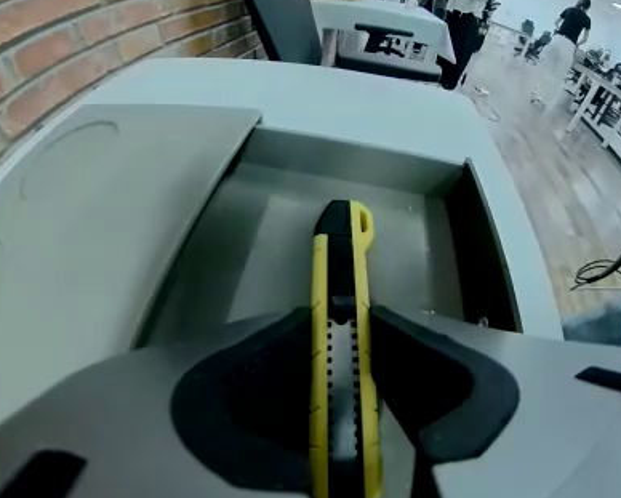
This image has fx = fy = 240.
Query: Find the knife. Give the pixel, then the depth in centimetres. Don't guess: give 'None' if it isn't shown.
Result: (341, 297), 11.0 centimetres
Query: At which pixel can you see the open box, and how far away, in centimetres? Don't guess: give 'None' if it isn't shown.
Result: (303, 162), 15.2 centimetres
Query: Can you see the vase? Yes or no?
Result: No
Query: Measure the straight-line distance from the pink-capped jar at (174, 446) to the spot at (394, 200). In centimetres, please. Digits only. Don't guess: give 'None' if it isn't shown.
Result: None
